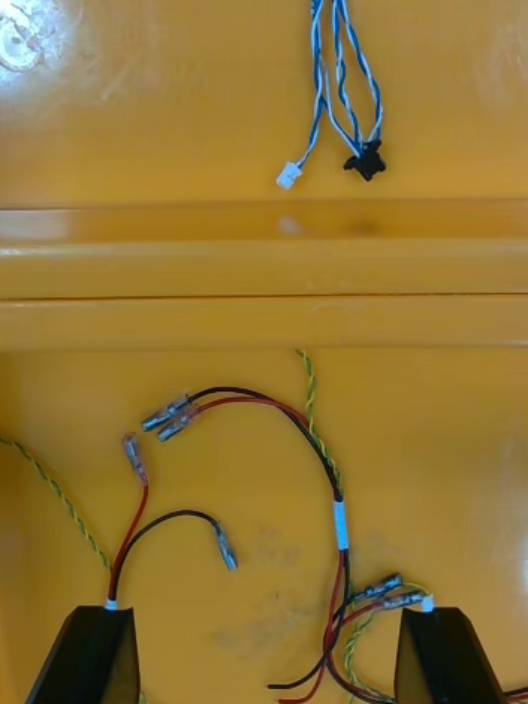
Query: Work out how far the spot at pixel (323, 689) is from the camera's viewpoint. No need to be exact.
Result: about 28 centimeters
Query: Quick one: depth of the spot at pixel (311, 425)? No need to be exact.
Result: about 24 centimeters
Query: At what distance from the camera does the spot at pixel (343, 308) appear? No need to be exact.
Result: about 16 centimeters
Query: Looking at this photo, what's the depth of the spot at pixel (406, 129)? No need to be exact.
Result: about 20 centimeters
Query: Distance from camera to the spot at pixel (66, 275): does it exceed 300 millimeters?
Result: no
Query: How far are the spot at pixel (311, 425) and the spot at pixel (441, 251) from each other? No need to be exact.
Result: about 11 centimeters
